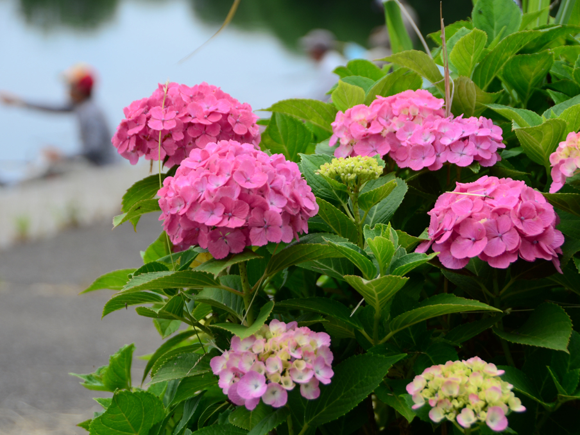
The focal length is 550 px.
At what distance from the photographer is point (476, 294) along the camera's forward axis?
0.77m

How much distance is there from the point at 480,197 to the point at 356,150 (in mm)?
234

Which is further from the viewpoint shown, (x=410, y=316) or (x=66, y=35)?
(x=66, y=35)

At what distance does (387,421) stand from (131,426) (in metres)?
0.46

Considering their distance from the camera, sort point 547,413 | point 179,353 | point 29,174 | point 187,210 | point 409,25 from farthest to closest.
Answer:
point 29,174, point 409,25, point 179,353, point 547,413, point 187,210

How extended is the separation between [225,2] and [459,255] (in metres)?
35.3

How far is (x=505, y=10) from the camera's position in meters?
1.07

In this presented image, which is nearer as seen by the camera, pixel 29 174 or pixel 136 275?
pixel 136 275

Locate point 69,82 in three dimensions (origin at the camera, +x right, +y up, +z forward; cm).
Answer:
(-287, 176, 717)

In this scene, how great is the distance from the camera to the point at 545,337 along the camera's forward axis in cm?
69

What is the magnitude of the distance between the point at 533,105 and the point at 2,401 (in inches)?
117

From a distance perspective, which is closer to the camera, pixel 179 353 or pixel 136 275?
pixel 136 275

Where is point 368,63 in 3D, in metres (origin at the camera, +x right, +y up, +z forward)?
(0.16, 0.32, 1.15)

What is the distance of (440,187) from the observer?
93cm

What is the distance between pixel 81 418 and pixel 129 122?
2370 mm

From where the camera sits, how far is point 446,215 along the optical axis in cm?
70

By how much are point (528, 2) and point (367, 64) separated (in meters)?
0.42

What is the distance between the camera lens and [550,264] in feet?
2.36

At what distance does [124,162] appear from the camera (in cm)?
834

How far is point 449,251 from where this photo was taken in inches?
27.5

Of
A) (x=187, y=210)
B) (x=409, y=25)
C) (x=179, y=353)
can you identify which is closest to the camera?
(x=187, y=210)

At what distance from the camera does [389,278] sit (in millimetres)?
618

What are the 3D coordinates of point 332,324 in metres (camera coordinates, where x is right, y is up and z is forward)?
(0.06, -0.14, 0.73)
